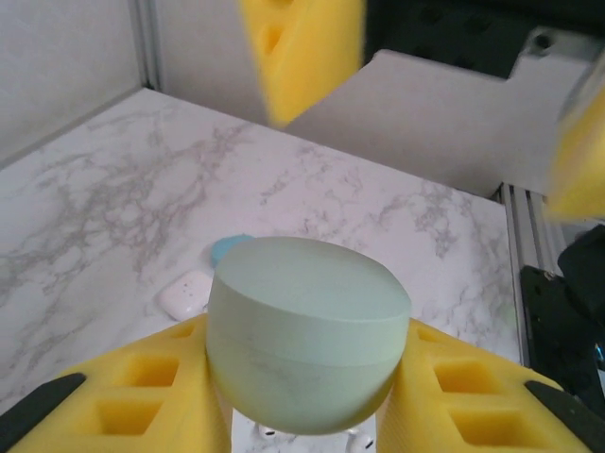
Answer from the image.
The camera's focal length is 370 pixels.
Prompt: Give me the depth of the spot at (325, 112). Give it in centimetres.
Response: approximately 71.1 cm

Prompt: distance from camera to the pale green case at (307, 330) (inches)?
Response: approximately 2.3 in

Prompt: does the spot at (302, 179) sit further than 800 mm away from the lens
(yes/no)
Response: no

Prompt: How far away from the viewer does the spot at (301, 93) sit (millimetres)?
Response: approximately 103 mm

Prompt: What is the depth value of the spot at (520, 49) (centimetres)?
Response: approximately 12.4 cm

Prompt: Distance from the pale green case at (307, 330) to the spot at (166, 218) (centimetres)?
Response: approximately 46.4 cm

